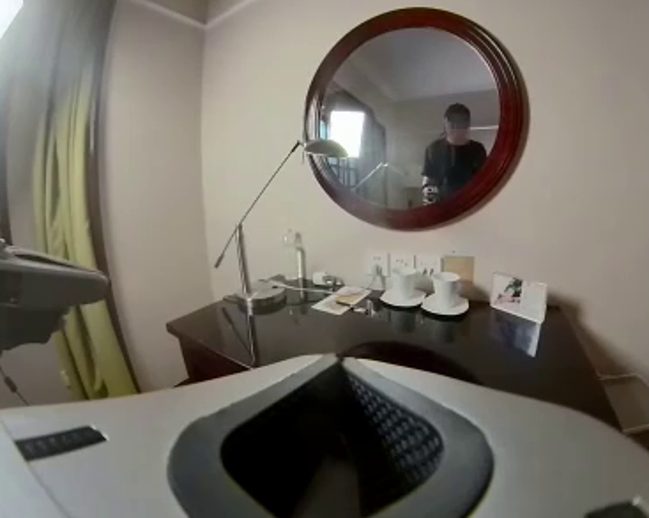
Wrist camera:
**How far is point (193,20) to point (326,259)? [inches] Tell me briefly.**
Estimated: 63.8 in.

**Quick one: point (550,260) nearer the lens than point (326,287)?**
Yes.

**How much distance separates the camera from point (326,259)? [inches] Tell me briefly.**
Depth: 43.7 in.

**Tell me how far into the scene point (356,340) sits, measured from the camera. [inches] Answer in a sentence.**
I'd estimate 26.9 in.

**Can you see whether point (151,299) or point (542,167) is farther from the camera? Answer in a sentence.**
Point (151,299), it's more distant.

**From where this photo was taken, how far away is point (193,20)? [inches] Tell me briefly.**
Maybe 44.7 in.

**Kindly provide the distance between point (151,299) and point (326,287). [inches] Tell me briefly.**
Looks like 36.6 in.

